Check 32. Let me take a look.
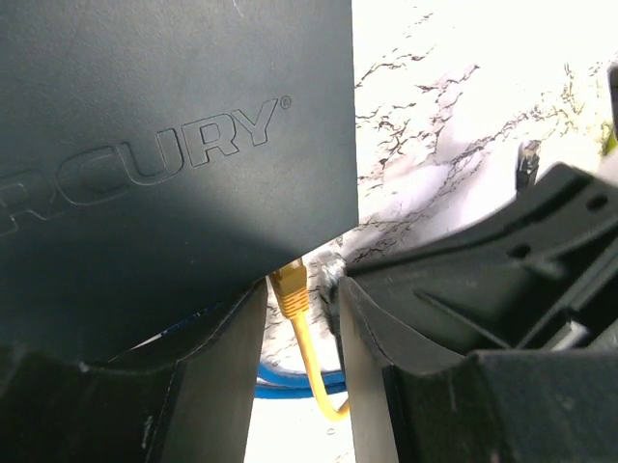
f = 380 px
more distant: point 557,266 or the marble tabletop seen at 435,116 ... The marble tabletop seen at 435,116.
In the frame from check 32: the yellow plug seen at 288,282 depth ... 14.7 centimeters.
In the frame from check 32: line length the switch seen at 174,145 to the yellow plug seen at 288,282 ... 7.3 centimeters.
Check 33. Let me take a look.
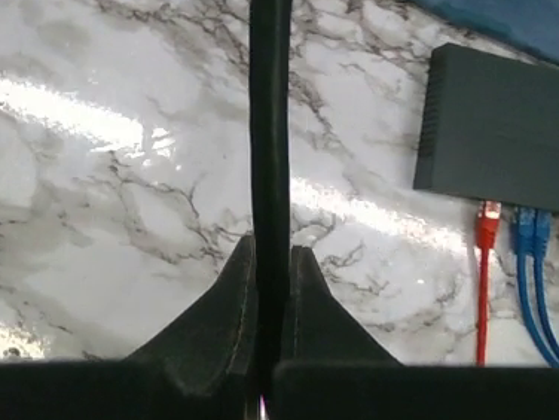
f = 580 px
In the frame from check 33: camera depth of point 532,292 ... 42.4 centimeters.
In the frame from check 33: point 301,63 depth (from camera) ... 37.6 centimeters.
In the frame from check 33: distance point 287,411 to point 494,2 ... 42.4 centimeters.
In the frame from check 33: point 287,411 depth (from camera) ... 3.3 centimeters.
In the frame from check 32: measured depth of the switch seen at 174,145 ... 9.1 centimeters.
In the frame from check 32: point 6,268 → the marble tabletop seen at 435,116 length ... 18.3 centimeters.
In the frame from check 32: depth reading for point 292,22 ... 9.7 centimeters.
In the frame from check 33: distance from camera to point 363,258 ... 39.0 centimeters.
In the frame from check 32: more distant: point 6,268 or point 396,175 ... Point 396,175.
